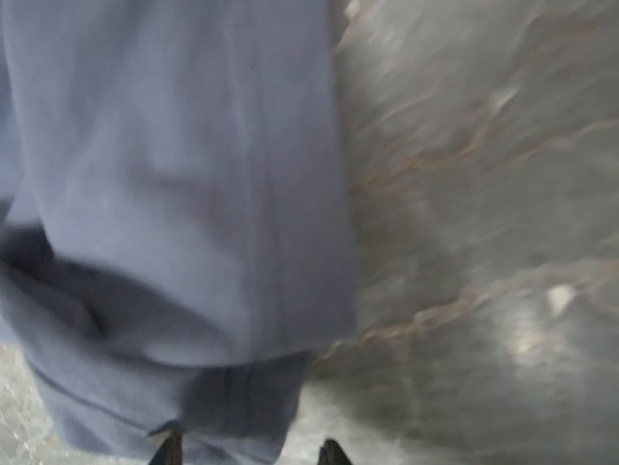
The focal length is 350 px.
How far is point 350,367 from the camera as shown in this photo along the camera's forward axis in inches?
4.13

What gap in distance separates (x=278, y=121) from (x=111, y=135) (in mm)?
46

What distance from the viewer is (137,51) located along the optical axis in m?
0.087

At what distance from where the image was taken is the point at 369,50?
91 millimetres

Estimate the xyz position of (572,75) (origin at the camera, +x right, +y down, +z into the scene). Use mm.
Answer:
(53, -30, 85)

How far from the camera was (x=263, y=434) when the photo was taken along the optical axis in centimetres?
10.7

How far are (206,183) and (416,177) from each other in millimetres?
54

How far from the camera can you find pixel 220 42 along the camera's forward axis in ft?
0.289

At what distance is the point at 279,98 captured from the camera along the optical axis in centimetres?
9.3

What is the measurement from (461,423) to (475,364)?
0.66 inches

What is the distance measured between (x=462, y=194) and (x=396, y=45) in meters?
0.037

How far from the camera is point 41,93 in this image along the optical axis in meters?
0.090

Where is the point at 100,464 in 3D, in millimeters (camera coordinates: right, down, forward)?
(-94, 97, 137)

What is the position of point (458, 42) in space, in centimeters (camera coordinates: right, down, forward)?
(3.2, -3.9, 8.7)

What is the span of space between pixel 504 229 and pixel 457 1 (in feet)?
0.161

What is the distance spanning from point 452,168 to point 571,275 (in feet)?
0.114

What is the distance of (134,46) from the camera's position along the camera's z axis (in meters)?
0.087

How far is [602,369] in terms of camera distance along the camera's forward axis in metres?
0.092
